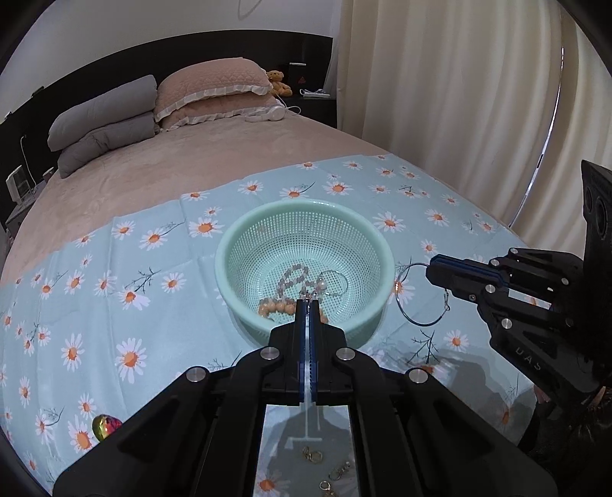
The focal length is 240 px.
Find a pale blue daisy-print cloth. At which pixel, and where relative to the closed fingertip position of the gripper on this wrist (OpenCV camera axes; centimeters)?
[126, 298], offset (-26.3, 4.0, 13.9)

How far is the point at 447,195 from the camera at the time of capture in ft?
1.924

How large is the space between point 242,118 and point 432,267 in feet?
3.925

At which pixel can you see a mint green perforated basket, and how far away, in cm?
(230, 264), 27.0 cm

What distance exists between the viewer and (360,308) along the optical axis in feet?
0.945

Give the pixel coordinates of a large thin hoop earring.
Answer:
(421, 294)

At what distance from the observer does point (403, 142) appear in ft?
3.904

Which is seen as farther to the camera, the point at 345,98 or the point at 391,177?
the point at 345,98

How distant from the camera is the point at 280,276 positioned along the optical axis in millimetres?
331

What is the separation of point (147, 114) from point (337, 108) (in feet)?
3.999

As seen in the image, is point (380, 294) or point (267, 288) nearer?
point (380, 294)

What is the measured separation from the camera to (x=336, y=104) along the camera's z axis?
4.887 feet

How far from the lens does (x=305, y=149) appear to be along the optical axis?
2.314 ft

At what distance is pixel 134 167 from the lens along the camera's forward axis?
2.037ft

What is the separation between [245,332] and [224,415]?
233 mm

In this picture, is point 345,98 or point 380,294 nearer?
point 380,294

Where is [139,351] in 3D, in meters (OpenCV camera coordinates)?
(-0.208, 0.129, 0.221)

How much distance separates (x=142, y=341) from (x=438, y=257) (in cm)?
33.2

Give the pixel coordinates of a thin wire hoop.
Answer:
[337,283]

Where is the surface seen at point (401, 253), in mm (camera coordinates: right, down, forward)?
(165, 9, 377)

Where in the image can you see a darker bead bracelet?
(295, 277)

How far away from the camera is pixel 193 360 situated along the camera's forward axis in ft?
0.755
